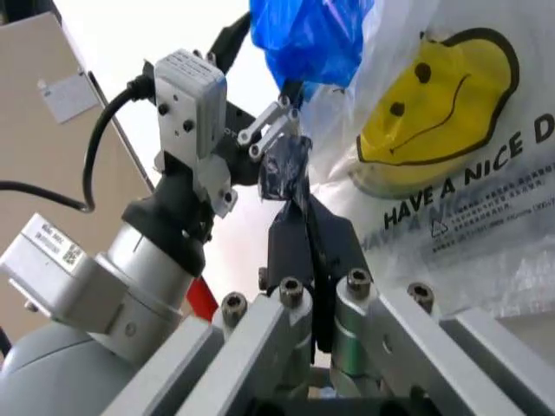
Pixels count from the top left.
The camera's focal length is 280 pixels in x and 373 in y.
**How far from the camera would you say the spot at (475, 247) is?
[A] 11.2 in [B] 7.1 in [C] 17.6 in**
[A] 11.2 in

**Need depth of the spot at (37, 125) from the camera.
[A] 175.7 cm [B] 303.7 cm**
[A] 175.7 cm

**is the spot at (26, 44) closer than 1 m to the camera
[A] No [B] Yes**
[A] No

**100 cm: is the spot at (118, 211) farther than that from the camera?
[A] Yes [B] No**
[A] Yes

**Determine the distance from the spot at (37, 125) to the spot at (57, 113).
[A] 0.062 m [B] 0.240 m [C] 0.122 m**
[C] 0.122 m

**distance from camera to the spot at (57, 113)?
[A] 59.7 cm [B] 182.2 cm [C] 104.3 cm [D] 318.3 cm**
[B] 182.2 cm

